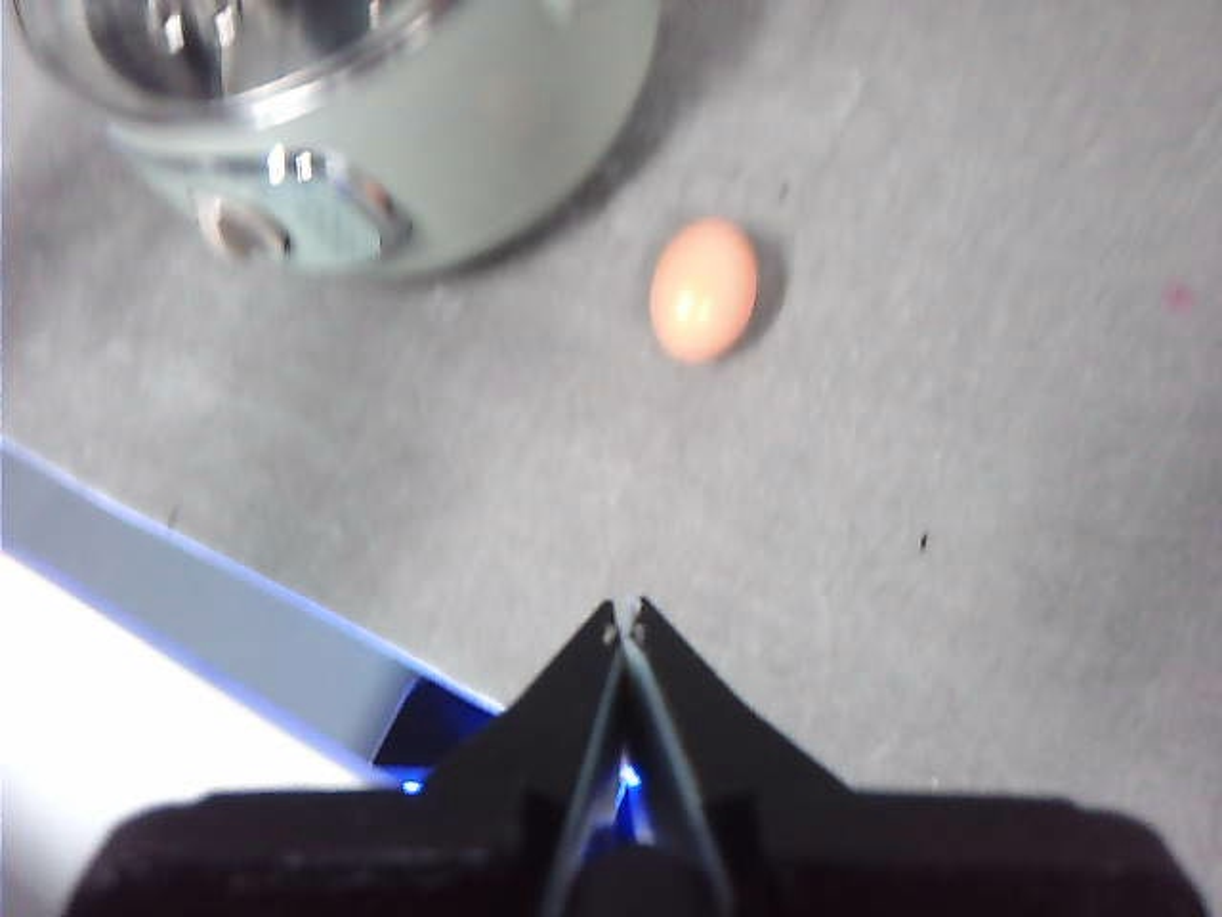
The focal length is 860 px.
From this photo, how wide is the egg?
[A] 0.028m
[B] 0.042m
B
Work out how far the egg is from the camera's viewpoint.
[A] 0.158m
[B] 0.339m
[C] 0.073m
B
